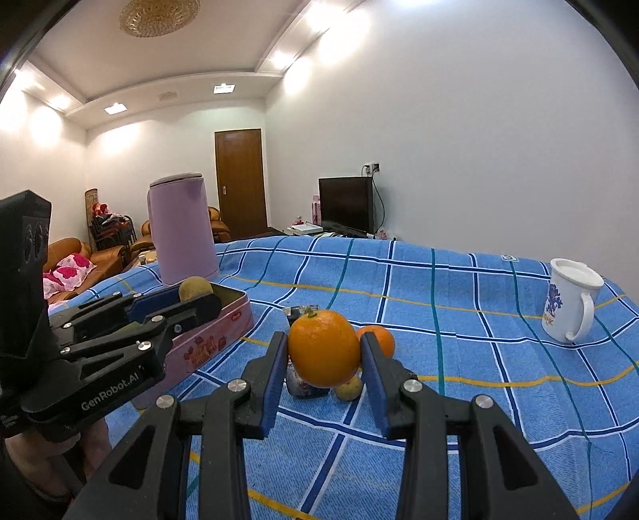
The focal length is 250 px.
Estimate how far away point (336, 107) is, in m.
2.021
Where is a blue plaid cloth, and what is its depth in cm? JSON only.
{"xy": [462, 317], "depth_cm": 30.5}
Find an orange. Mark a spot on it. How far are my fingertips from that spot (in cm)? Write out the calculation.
Where the fingertips would meet: at (324, 343), depth ~ 12.9 cm
Orange: at (324, 353), depth ~ 10.6 cm
Forward = object depth - fingertip depth = 10.6 - 12.9 = -2.3 cm
Right of the fingertips ~ 0.0 cm
Down from the fingertips ~ -0.2 cm
Straight-line distance = sqrt(forward**2 + right**2 + down**2) = sqrt((-2.3)**2 + 0.0**2 + (-0.2)**2) = 2.3 cm
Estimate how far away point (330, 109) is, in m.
2.111
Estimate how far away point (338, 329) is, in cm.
11.1
